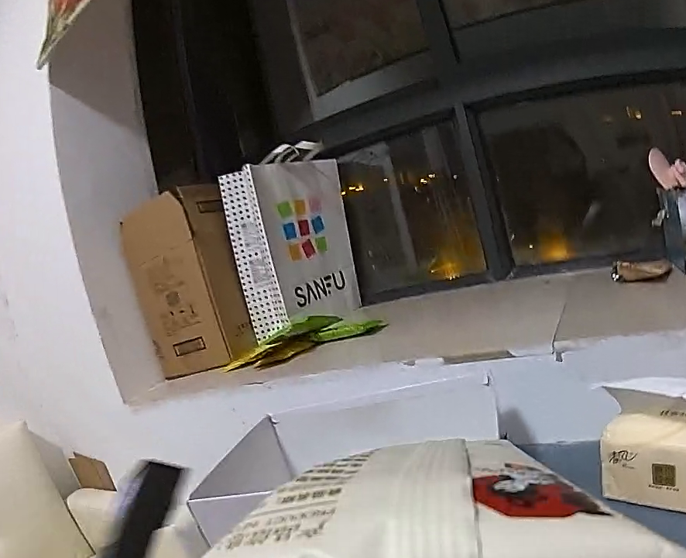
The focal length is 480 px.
Query: Relative to the camera, is the tissue pack @ <673, 462> nearer than the point at <60, 273>?
Result: Yes.
Query: From where this photo was taken, how far away is the point at <479, 224>?
Result: 106.1 centimeters.
Query: The white box @ <371, 424> vs the SANFU bag @ <293, 246>: is the first one farther from the camera?
Result: No.
Query: As seen in the photo, which lies farther from the camera: the cardboard box @ <178, 284> or the point at <545, 529>?
Result: The cardboard box @ <178, 284>.
